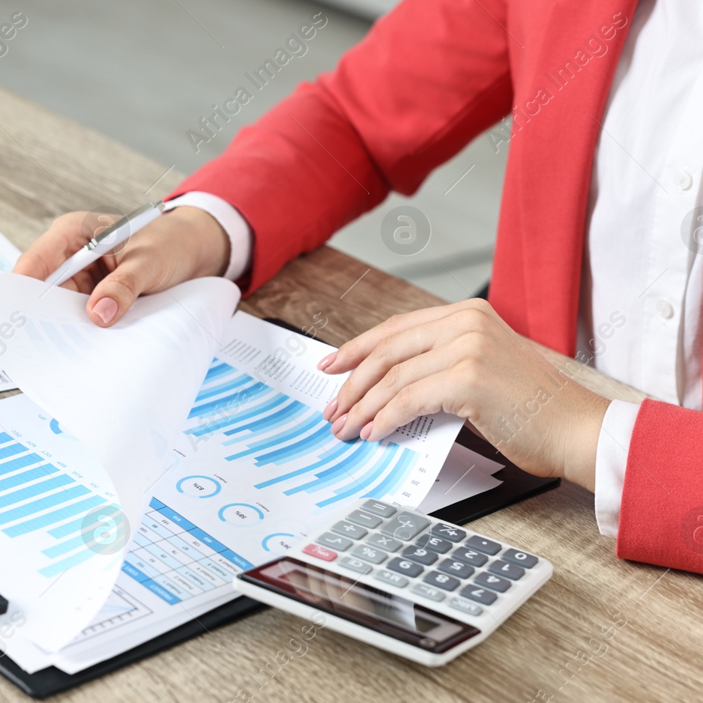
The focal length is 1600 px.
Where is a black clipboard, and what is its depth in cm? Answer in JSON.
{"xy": [157, 643], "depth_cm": 68.9}
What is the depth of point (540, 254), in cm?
103.0
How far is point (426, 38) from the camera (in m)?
1.094
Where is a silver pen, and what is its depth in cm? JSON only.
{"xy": [98, 249], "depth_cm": 89.2}
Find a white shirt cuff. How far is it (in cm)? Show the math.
Pixel: (613, 465)
Edge pixels: (603, 535), (621, 401)
Apparent size = sqrt((621 - 603)^2 + (535 - 401)^2) = 135 px
Real size ≈ 6.7 cm
Distance from the camera = focal length * real size / apparent size = 1600 * 6.7 / 135 = 79.4 cm
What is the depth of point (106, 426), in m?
0.747
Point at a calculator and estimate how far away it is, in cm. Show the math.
Pixel: (400, 581)
Edge pixels: (237, 576), (542, 586)
Apparent size = sqrt((542 - 237)^2 + (586 - 576)^2) = 305 px
Real size ≈ 13.6 cm
Distance from the camera = focal length * real size / apparent size = 1600 * 13.6 / 305 = 71.3 cm
